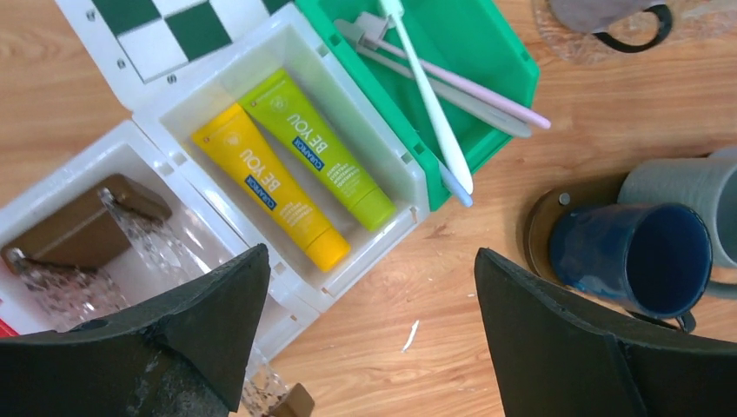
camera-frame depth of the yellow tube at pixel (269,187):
275 millimetres.
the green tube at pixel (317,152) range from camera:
282 millimetres.
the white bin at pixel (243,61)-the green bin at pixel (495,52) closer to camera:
The white bin.
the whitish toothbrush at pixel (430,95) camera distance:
297 millimetres.
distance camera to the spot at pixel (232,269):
113 millimetres.
